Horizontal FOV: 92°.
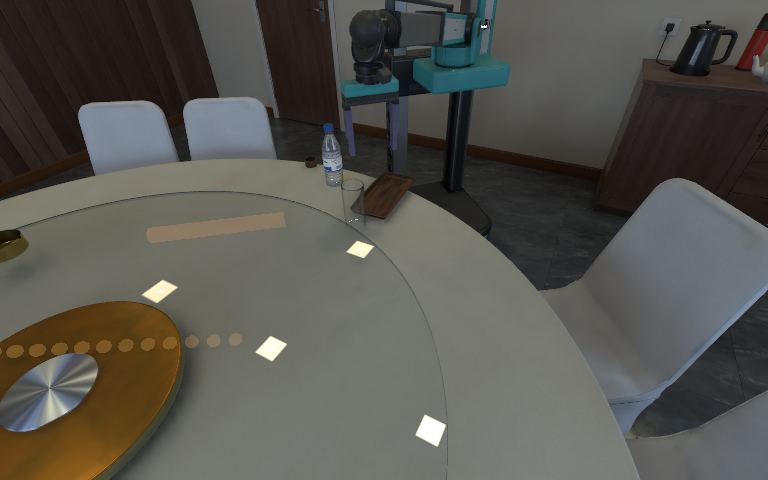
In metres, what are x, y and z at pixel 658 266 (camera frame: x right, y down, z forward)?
(0.766, 0.074, 1.035)

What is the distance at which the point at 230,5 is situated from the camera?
11.392ft

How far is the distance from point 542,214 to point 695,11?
1.343 meters

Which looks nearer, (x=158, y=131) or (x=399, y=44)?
(x=399, y=44)

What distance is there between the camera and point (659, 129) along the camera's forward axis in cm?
203.9

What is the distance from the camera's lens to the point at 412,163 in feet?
10.110

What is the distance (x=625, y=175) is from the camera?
7.385 feet

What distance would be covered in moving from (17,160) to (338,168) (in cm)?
310.2

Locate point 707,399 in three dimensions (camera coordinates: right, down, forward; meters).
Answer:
(1.274, 0.628, 1.462)

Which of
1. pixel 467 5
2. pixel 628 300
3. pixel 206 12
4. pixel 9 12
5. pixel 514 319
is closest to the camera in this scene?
pixel 514 319

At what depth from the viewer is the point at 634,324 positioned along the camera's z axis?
3.535 ft

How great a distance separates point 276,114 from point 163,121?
244.5 centimetres

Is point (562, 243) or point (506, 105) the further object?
point (506, 105)

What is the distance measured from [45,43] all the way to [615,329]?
13.325 ft

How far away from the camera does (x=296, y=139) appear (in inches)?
138.64

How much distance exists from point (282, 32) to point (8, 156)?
2.354 meters

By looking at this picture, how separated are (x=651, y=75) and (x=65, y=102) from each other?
4.142m

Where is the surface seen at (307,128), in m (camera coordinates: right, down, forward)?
(-0.768, -1.120, 3.726)

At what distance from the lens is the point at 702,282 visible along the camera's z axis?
917mm

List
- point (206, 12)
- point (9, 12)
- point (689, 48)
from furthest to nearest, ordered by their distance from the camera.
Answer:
point (206, 12), point (9, 12), point (689, 48)

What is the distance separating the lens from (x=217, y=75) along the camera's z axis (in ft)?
13.338

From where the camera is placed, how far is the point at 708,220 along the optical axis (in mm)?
921

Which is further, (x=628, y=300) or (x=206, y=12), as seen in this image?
(x=206, y=12)
